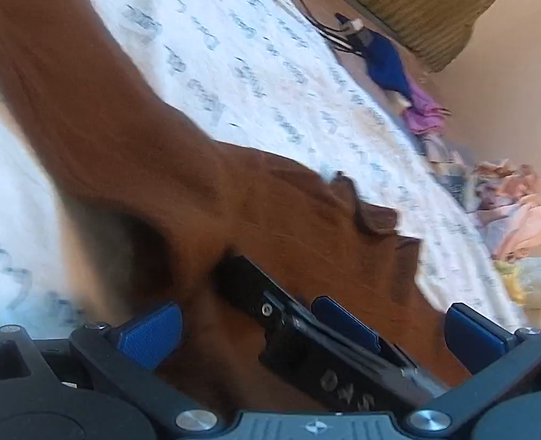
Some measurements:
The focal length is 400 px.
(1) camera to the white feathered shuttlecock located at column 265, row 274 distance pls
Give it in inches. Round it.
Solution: The camera can't see the white feathered shuttlecock from here.
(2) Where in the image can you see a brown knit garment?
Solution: column 70, row 78
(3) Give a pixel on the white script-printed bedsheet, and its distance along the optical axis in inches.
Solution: column 224, row 30, 14 inches
